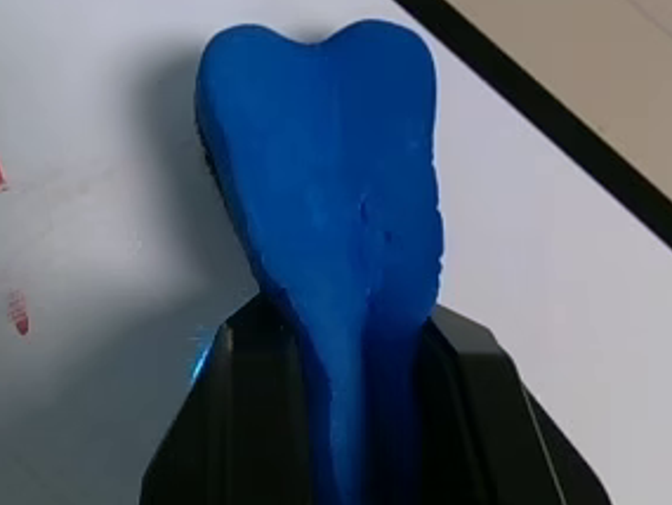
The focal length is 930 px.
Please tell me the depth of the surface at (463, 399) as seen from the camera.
10.1 cm
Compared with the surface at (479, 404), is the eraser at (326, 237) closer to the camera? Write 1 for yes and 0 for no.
0
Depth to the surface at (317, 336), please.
11.7 cm
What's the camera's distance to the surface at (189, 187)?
18.7 cm
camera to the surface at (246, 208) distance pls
12.5 cm
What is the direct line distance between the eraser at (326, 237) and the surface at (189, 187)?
6.9 cm
